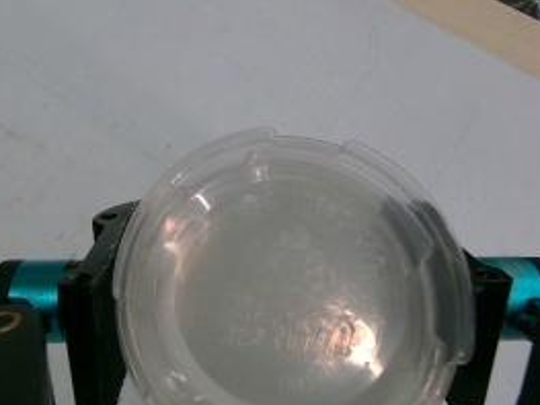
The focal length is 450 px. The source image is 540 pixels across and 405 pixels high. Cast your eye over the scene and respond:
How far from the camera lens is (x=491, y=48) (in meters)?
0.359

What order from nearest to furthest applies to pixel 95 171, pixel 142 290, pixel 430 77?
pixel 142 290 < pixel 95 171 < pixel 430 77

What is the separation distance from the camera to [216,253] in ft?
0.272

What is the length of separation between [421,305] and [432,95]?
0.257 metres

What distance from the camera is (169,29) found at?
309 millimetres

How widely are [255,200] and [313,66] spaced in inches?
9.63

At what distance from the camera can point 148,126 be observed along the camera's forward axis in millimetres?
278

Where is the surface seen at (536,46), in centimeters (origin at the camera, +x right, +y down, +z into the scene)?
(19.9, -11.8, 36.5)

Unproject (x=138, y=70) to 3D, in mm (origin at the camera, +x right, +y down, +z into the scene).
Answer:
(-89, -88, 294)

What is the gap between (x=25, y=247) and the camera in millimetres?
239

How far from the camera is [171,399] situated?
0.248 feet

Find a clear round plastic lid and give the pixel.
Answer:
[294,276]

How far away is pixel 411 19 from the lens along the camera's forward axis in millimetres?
335

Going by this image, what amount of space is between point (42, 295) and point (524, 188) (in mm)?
291

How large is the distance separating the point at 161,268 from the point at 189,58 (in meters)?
0.248

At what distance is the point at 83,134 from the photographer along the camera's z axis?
270mm

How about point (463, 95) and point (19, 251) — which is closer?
point (19, 251)

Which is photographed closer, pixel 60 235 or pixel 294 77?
pixel 60 235
